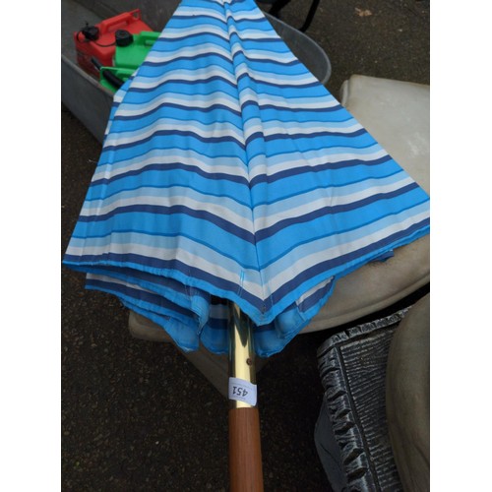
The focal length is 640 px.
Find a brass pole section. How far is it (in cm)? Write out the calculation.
Pixel: (240, 351)
Edge pixels: (235, 304), (243, 407)
Size in pixels = √((243 - 235)² + (407 - 304)²) = 103 px
Real size ≈ 14.4 cm
Distance = focal length × real size / size in pixels = 640 × 14.4 / 103 = 89.5 cm
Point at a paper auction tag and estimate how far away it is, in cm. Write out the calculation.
Pixel: (242, 391)
Edge pixels: (229, 381), (256, 399)
Size in pixels = √((256 - 229)² + (399 - 381)²) = 32 px
Real size ≈ 4.2 cm
Distance = focal length × real size / size in pixels = 640 × 4.2 / 32 = 84.0 cm
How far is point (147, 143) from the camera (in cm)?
107.0
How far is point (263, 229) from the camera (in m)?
0.955
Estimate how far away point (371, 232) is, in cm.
101.5
